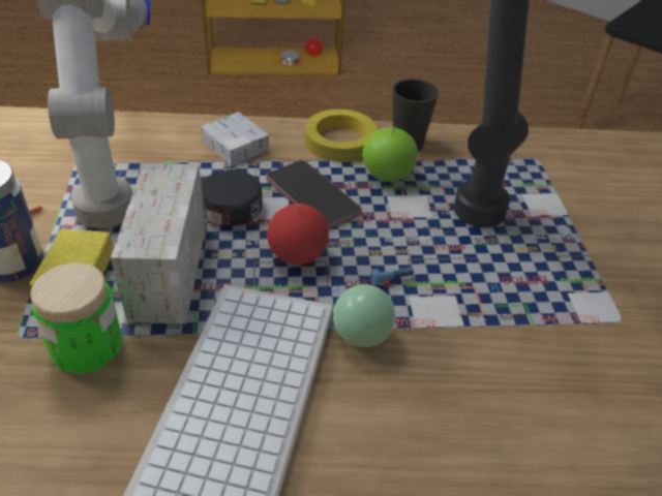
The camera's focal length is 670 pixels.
| depth diff the surface at (370, 141) - the surface at (221, 415) | 28.3 cm |
| the surface at (103, 304) depth value | 65.7 cm |
| range to the ball at (364, 315) | 68.8 cm |
| camera depth of the can at (232, 197) | 85.7 cm |
| the surface at (311, 318) range from camera | 73.7 cm |
